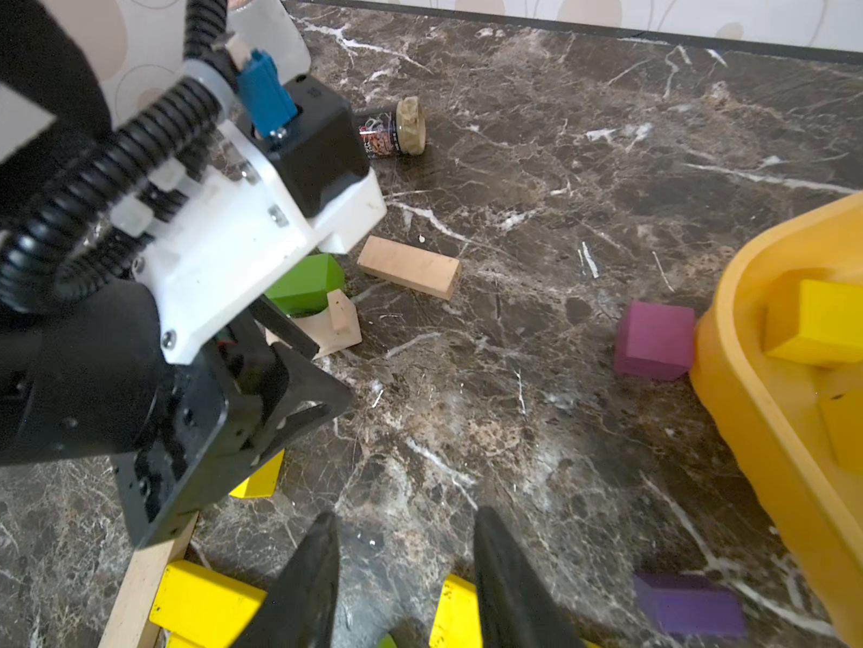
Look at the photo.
Which way would a fan aimed from the yellow block at (825, 320) at the yellow cube at (261, 489) push the air, left or right as seen by the camera?
1) left
2) right
1)

If the arm must stay on the far side of the yellow block at (825, 320) from the yellow cube at (261, 489), which side of the yellow block at (825, 320) should it be on, right or left?
1) left
2) right
2)

If you read the image row by row starting at the top edge, which of the yellow block at (825, 320) or the yellow cube at (261, 489) comes up first?
1) the yellow cube
2) the yellow block
2)

